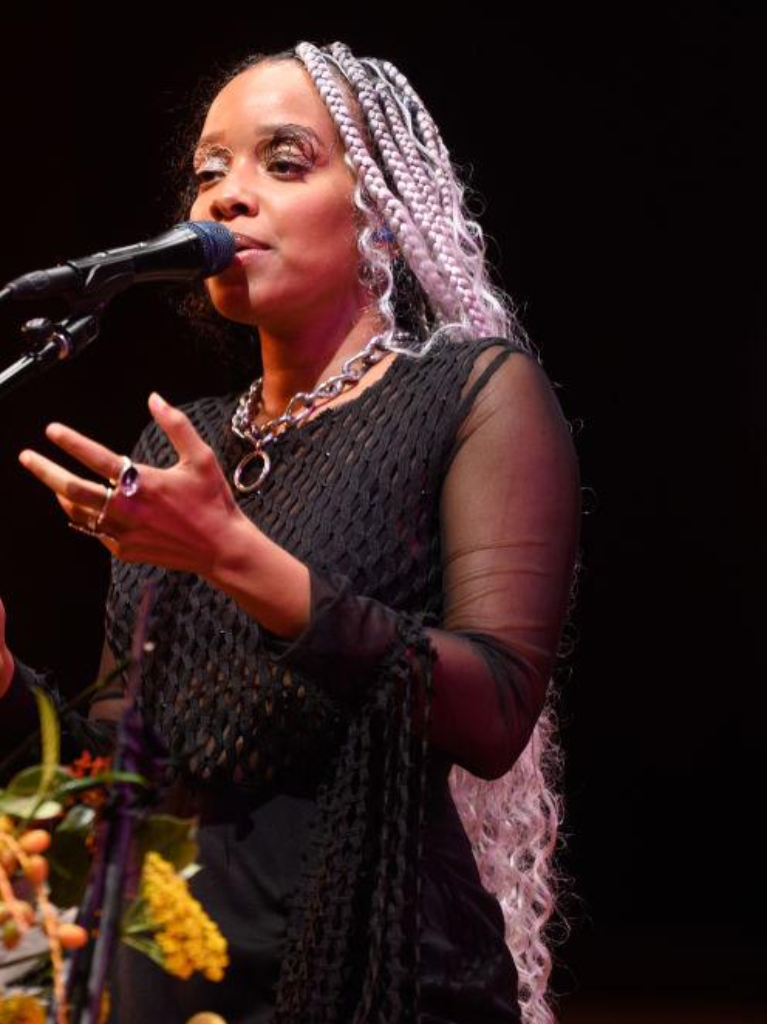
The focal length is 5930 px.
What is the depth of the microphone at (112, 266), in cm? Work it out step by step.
Edges: (6, 292), (236, 241)
True size across the view ≈ 20.9 cm
Size in pixels = √((236 - 6)² + (292 - 241)²) = 236 px
Distance from the camera = focal length · true size / size in pixels = 5930 · 20.9 / 236 = 525.2 cm
